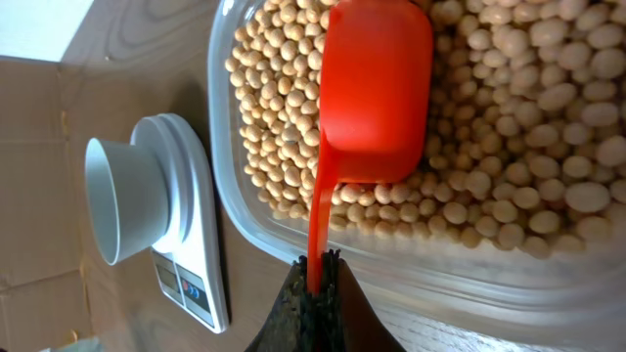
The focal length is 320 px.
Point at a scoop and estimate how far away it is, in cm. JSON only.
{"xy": [377, 60], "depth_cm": 9.0}
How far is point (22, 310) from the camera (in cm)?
85.3
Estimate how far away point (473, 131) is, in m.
0.097
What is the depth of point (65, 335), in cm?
92.4
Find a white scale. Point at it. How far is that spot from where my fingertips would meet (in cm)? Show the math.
Where the fingertips would meet: at (309, 290), depth ≈ 9.5 cm
White scale: at (186, 250), depth ≈ 31.8 cm
Forward = object depth - fingertip depth = 31.8 - 9.5 = 22.3 cm
Right of the fingertips ≈ -12.4 cm
Down from the fingertips ≈ 4.2 cm
Total distance = √(forward² + right² + down²) = √(22.3² + (-12.4)² + 4.2²) = 25.9 cm
